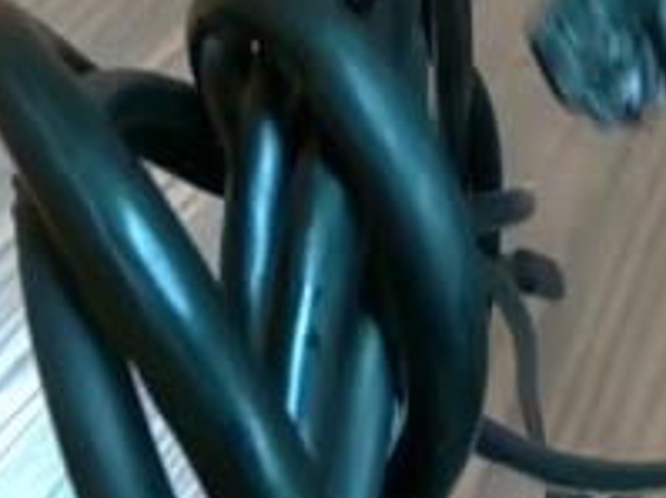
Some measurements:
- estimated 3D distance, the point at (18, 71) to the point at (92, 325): 1.8 cm
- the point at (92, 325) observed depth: 7.4 cm
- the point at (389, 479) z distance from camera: 9.0 cm
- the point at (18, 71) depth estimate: 7.5 cm
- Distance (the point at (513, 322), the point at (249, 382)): 31.8 cm
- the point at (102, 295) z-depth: 7.1 cm
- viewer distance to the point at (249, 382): 7.2 cm
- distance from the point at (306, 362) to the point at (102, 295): 1.8 cm
